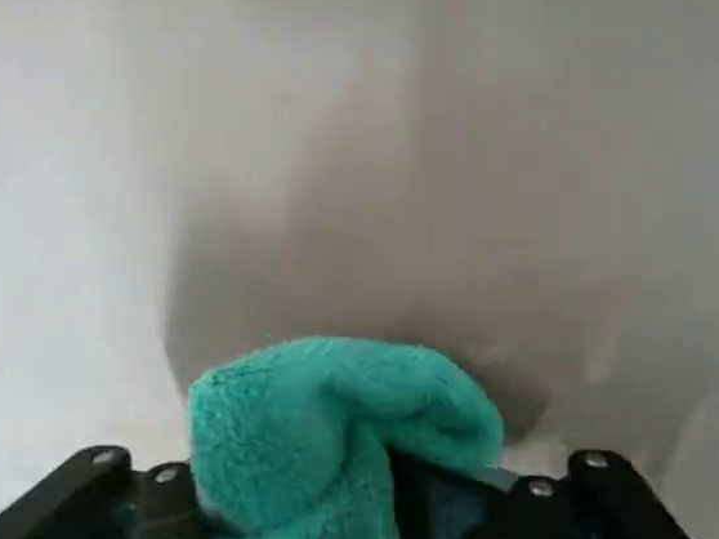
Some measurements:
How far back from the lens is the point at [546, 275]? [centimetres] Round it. 12 centimetres
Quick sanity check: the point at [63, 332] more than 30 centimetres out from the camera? No
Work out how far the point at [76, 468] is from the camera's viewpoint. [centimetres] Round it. 11 centimetres
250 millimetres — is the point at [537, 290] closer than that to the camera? Yes
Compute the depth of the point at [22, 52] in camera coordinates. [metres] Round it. 0.12 metres
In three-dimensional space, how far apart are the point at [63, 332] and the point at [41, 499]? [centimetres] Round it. 7 centimetres
